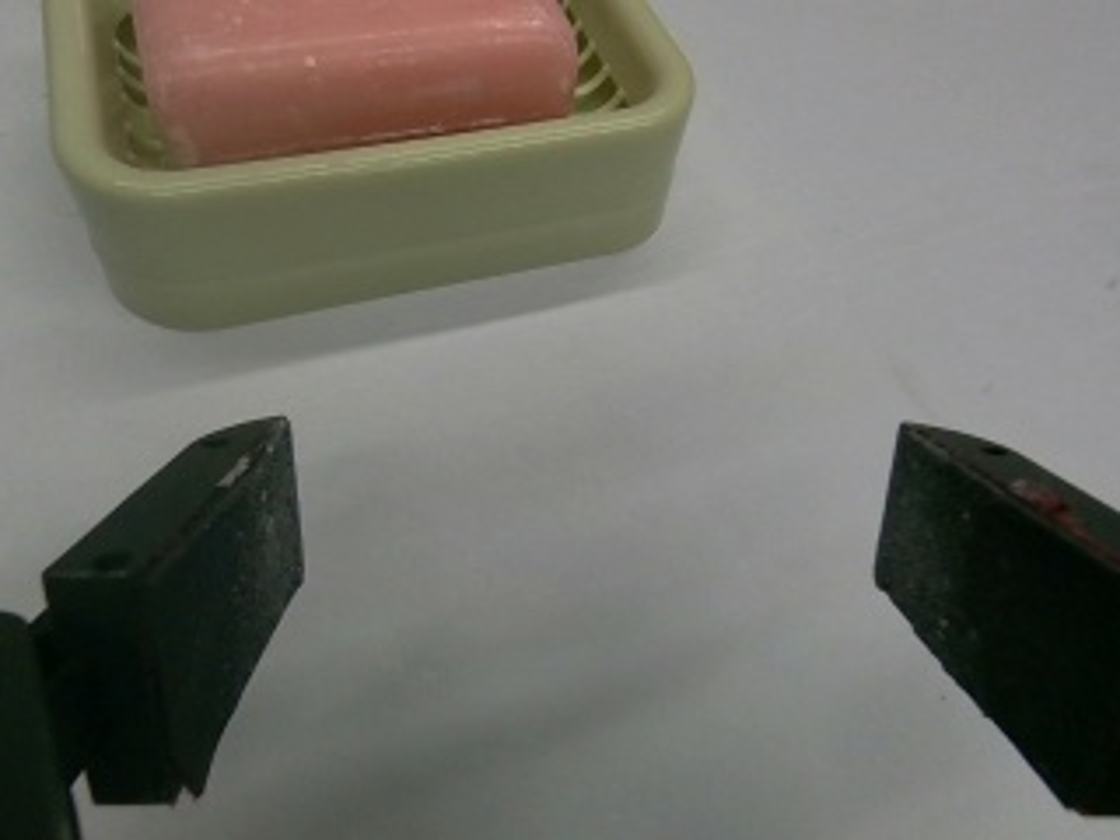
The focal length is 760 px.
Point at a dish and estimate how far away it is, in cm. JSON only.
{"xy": [386, 194], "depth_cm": 13.7}
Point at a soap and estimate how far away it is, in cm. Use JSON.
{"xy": [358, 68], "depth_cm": 13.0}
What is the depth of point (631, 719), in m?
0.121
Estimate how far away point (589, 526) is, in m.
0.138
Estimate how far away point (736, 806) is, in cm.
11.6
